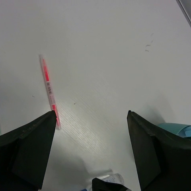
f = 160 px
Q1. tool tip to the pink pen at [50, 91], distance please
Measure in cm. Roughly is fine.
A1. 18cm

